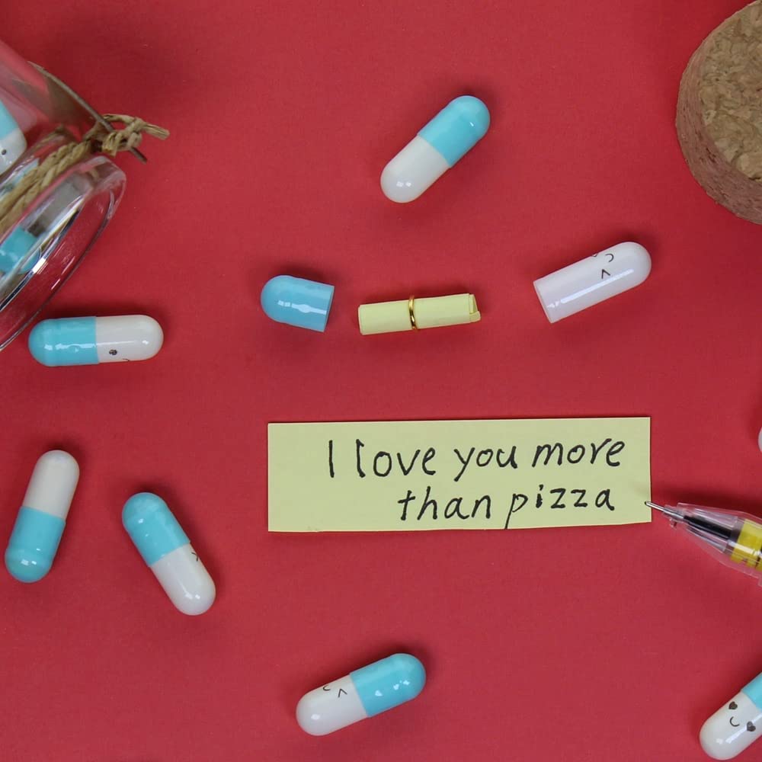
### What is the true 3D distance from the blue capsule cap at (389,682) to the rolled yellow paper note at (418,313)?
It's about 6.3 cm.

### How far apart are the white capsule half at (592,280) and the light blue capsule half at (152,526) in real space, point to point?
Roughly 8.5 cm.

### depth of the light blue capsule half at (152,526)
Maybe 20.3 cm.

